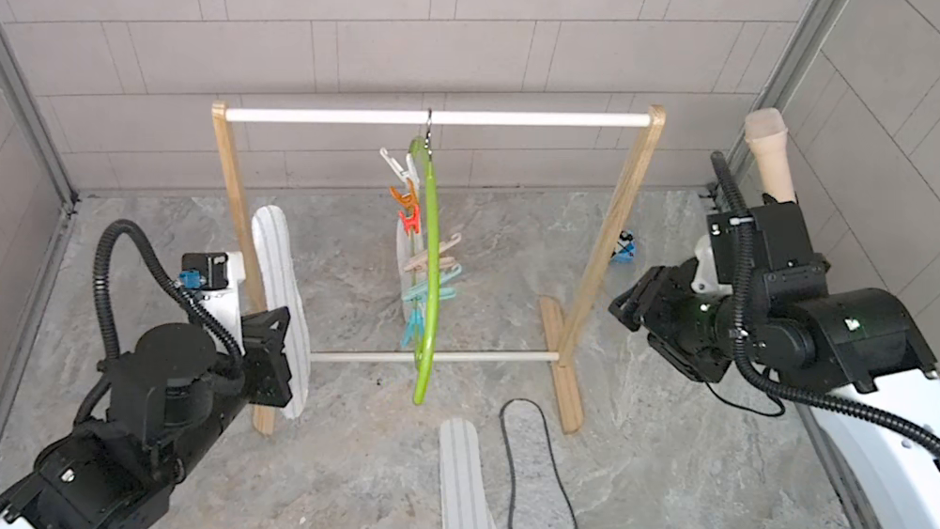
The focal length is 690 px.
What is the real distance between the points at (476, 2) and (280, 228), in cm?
53.5
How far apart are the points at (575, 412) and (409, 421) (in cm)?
22.6
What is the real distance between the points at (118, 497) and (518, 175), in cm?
94.7
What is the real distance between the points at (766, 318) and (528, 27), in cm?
65.4
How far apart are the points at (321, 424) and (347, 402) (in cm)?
4.8
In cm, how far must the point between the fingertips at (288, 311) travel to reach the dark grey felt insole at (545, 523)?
44.0
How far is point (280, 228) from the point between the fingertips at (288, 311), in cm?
8.4
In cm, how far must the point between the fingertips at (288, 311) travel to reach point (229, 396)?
13.8
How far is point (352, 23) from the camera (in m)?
1.018
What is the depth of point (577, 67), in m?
1.078
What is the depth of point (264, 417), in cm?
94.1
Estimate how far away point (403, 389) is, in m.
0.979
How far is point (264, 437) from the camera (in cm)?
92.7
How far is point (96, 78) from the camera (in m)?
1.074
